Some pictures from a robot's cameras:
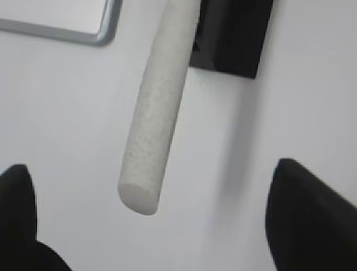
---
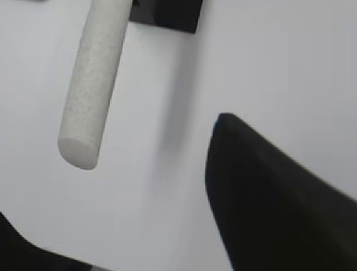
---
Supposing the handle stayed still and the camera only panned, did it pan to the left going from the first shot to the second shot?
no
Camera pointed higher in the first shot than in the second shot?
yes
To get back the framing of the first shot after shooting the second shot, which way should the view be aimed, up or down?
up
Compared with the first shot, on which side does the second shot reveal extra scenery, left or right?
right
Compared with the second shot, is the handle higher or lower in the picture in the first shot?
lower
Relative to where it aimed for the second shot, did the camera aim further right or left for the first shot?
left
